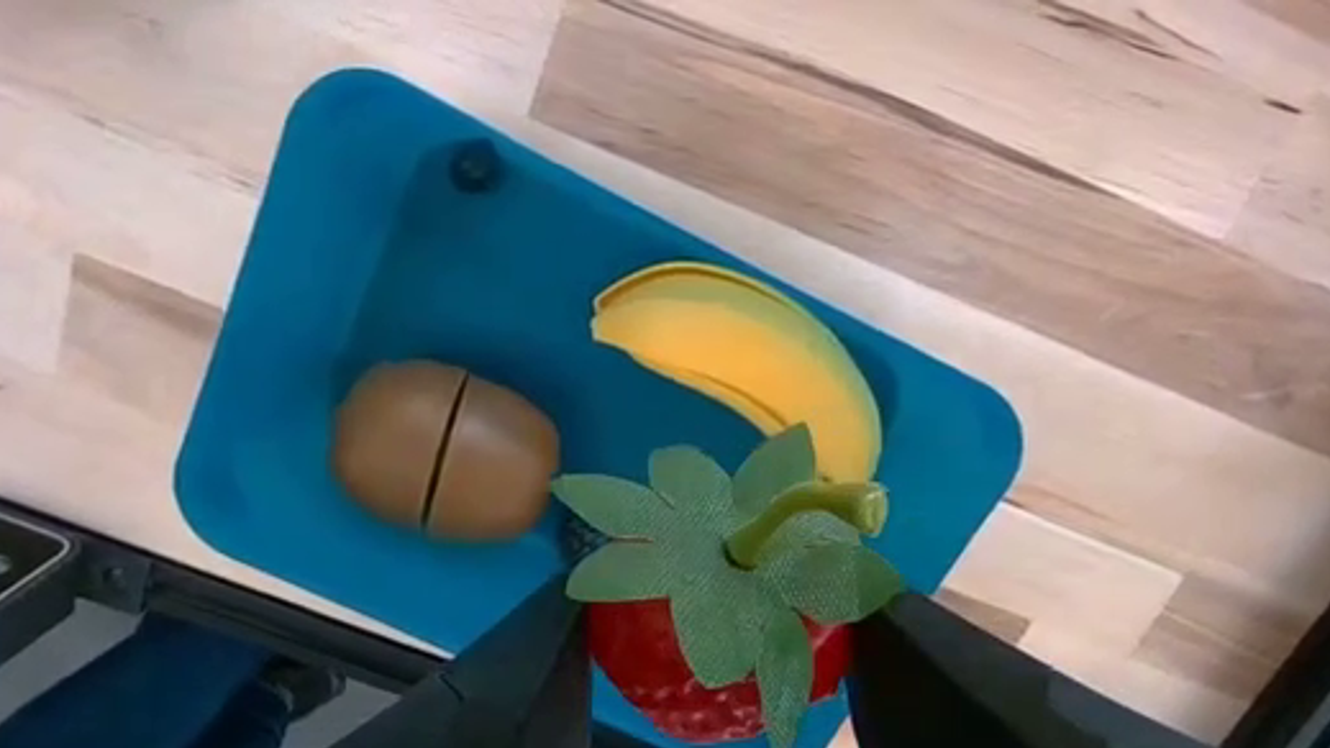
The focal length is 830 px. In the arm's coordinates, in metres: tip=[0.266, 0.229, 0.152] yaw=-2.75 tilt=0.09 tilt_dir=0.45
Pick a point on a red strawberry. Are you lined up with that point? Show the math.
Red strawberry: at (703, 715)
Spot straight below the gripper: (730, 601)
Error right in the picture ≈ -0.003 m
Error up in the picture ≈ -0.004 m
Picture right, in the arm's axes = (cos(yaw), sin(yaw)) = (cos(-2.75), sin(-2.75)) = (-0.924, -0.382)
Picture up, in the arm's axes = (-sin(yaw), cos(yaw)) = (0.382, -0.924)
Move = error right × picture right + error up × picture up = -0.003 × (-0.924, -0.382) + (-0.004) × (0.382, -0.924) = (0.001, 0.005) m
Target = tip + move = (0.266, 0.229) + (0.001, 0.005) = (0.267, 0.234) m
Length of the move = √(0.001² + 0.005²) = 0.005 m
Lined up (within 0.02 m)? 0.005 < 0.02, so yes
